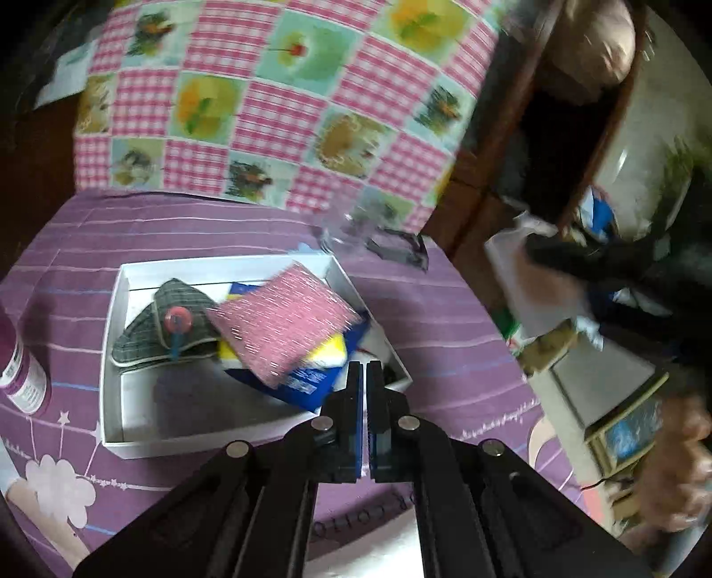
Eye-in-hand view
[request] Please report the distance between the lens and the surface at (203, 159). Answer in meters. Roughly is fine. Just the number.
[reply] 0.36
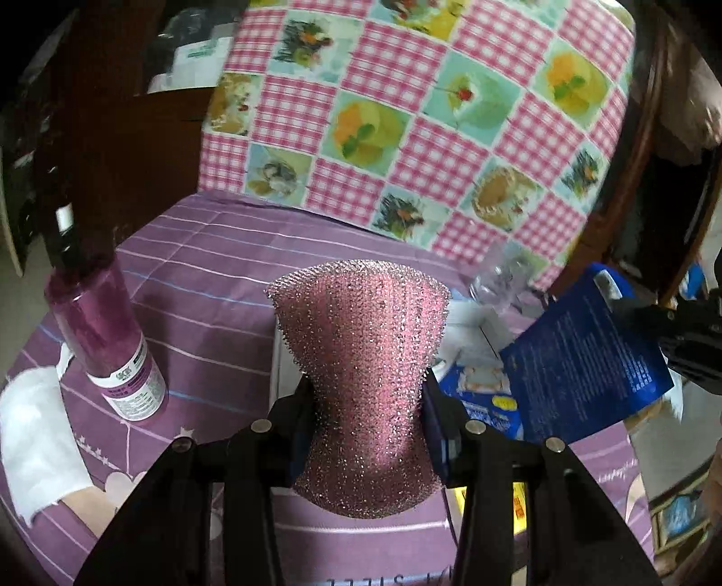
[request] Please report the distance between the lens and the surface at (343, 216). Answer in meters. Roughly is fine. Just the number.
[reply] 0.48
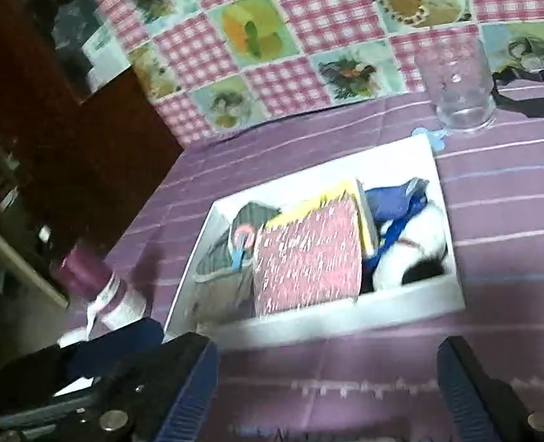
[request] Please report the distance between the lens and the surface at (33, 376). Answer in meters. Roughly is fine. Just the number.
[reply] 0.16
